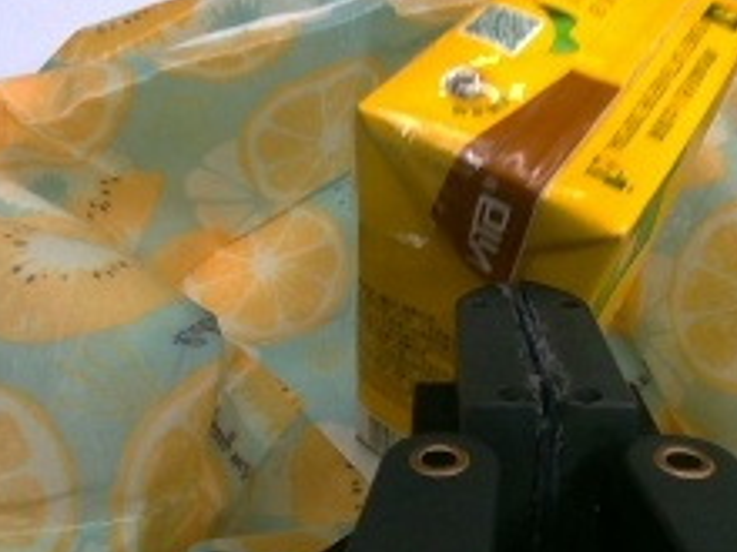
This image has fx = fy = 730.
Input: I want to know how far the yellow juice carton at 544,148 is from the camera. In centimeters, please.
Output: ~9.8 centimeters
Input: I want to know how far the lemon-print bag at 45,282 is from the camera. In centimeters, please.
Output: ~13.9 centimeters
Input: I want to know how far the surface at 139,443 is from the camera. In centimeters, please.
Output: ~12.6 centimeters
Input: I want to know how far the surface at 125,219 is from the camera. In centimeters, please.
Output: ~19.7 centimeters
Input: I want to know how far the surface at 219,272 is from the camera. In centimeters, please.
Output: ~21.2 centimeters
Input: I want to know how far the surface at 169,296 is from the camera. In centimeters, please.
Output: ~14.6 centimeters
